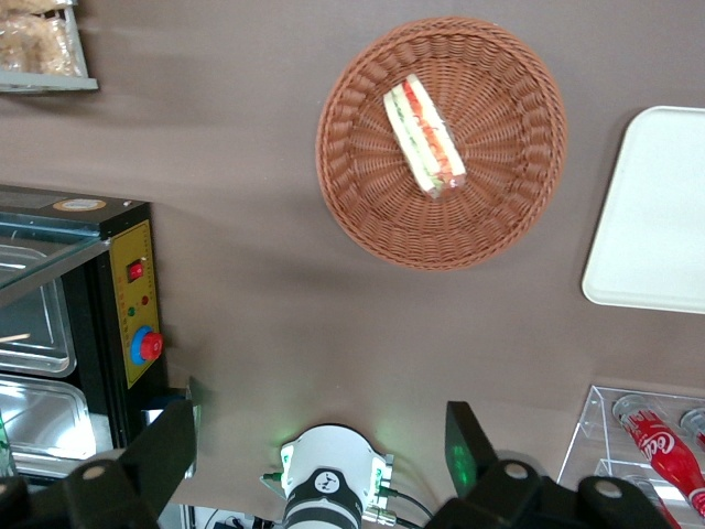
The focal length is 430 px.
Give me the width of the sandwich, please. Use cm. No need to be exact. Format: JSON
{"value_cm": 5}
Compute the depth of the round reddish-brown wicker basket in camera coordinates. Use cm. No need to be exact. Format: JSON
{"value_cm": 57}
What's the range from the camera to the yellow panel in cm? No need to be exact. Format: JSON
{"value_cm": 60}
